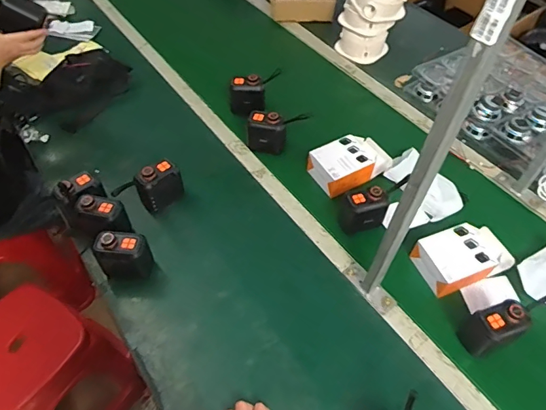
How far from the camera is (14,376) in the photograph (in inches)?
41.14

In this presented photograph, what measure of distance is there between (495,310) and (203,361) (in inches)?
19.59

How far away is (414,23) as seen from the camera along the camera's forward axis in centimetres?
142.0

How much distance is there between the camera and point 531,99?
1106 millimetres

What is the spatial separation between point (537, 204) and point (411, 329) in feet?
1.46

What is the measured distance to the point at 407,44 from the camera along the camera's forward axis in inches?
57.33

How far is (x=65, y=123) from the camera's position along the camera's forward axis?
3.626 feet

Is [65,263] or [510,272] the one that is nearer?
[510,272]

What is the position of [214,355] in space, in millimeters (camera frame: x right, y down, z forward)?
(-101, 260, 736)

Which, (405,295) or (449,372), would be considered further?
(405,295)

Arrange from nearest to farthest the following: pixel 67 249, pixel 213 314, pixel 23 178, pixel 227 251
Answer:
pixel 213 314
pixel 227 251
pixel 23 178
pixel 67 249

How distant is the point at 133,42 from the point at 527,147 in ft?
3.74

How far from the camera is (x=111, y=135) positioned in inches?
43.97

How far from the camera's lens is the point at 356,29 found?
4.025 feet

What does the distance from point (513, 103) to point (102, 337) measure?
1.25 meters

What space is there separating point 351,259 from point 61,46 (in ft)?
3.64

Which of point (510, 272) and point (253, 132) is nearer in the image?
point (510, 272)

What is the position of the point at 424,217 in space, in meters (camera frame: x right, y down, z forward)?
(0.330, 0.028, 0.925)

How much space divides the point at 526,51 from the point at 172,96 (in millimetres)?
1021

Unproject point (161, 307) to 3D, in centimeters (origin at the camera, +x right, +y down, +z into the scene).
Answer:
(-20.8, 19.1, 79.3)

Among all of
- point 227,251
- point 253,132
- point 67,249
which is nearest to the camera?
point 227,251

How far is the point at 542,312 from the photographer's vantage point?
80.3 centimetres

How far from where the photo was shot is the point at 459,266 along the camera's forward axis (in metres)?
0.78
